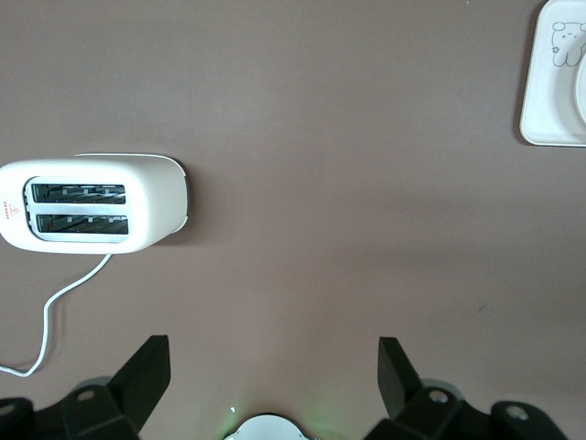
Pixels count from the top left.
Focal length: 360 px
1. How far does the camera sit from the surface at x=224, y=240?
637 mm
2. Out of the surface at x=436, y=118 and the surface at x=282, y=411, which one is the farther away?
the surface at x=282, y=411
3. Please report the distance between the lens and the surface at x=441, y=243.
624 mm
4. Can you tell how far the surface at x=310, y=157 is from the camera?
601 mm
